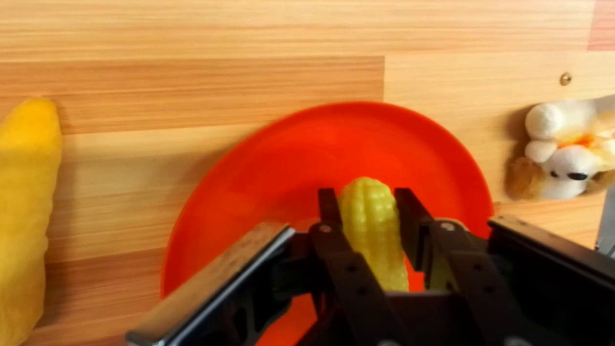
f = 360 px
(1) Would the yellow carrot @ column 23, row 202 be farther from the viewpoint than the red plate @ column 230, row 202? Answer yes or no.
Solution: no
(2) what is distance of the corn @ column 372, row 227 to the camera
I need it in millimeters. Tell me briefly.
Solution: 160 mm or so.
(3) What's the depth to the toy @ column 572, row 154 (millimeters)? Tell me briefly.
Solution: It's about 212 mm away.
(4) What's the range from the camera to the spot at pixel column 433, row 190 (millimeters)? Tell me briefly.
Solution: Estimated at 219 mm.
